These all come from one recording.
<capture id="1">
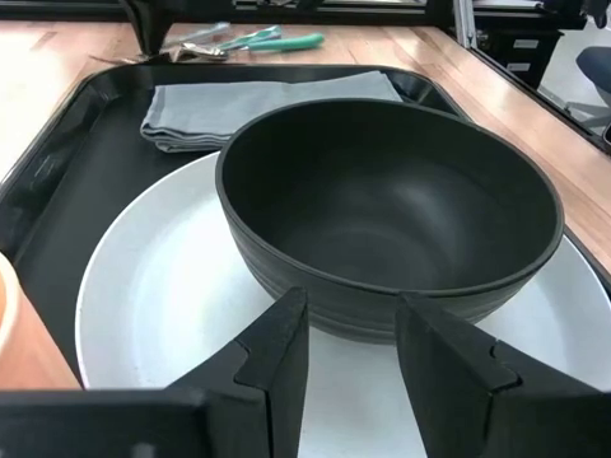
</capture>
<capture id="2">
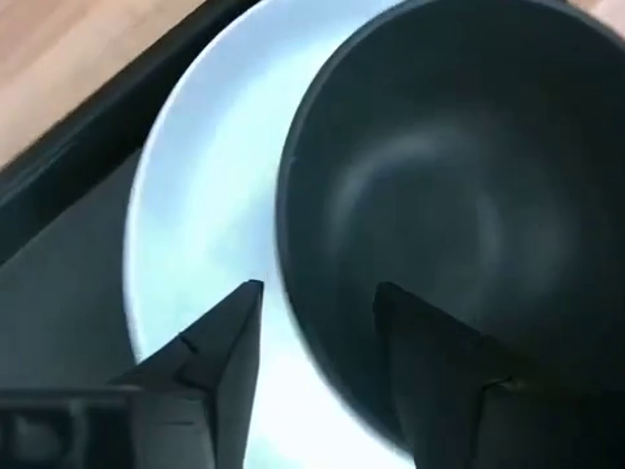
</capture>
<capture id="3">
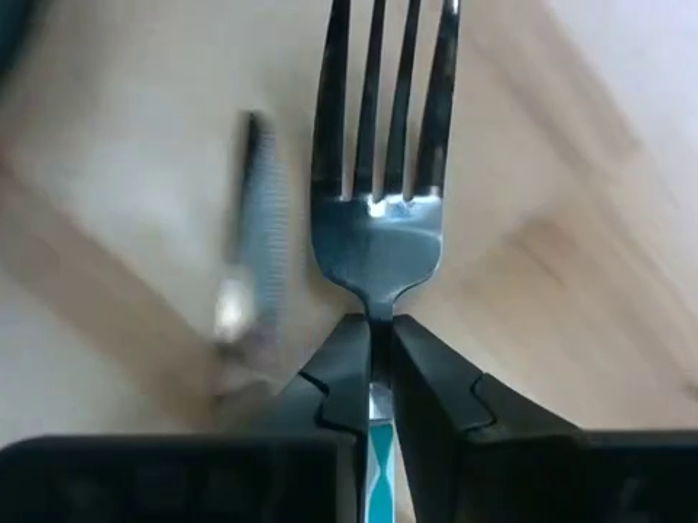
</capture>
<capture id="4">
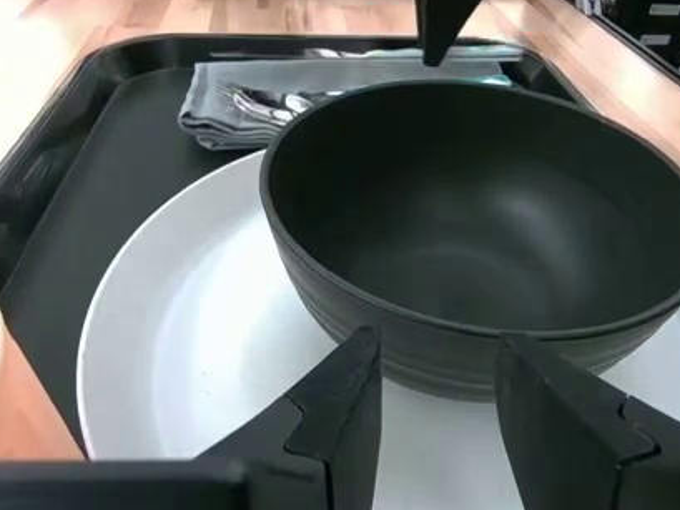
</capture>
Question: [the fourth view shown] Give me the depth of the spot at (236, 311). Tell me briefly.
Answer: Estimated at 0.241 m.

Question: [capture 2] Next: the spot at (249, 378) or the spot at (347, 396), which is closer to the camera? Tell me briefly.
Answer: The spot at (249, 378) is the nearer one.

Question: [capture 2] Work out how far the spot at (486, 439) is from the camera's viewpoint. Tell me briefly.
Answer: Its depth is about 0.063 m.

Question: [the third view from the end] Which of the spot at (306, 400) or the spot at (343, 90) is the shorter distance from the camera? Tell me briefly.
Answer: That's the spot at (343, 90).

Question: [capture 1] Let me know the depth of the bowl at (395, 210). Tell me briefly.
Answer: Maybe 0.244 m.

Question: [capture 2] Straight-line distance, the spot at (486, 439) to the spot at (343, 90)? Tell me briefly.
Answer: That's roughly 0.119 m.

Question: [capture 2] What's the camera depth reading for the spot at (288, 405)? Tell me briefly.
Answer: It's 0.184 m away.

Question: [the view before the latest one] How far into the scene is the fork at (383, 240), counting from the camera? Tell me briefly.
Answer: About 0.103 m.

